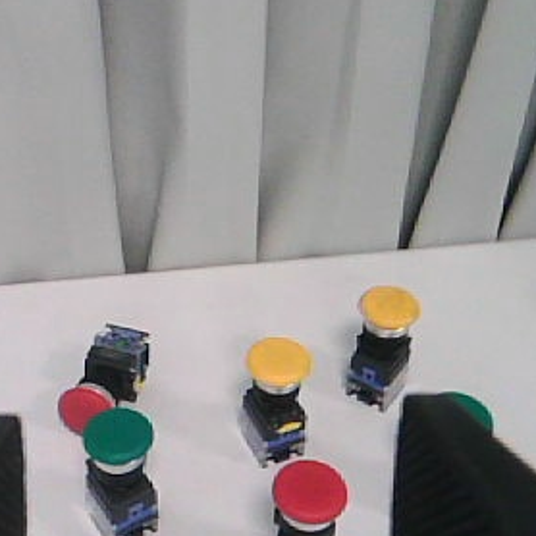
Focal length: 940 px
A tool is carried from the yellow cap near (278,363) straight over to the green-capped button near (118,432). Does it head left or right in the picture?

Left

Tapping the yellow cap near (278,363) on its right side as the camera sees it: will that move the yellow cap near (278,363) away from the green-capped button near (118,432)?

No

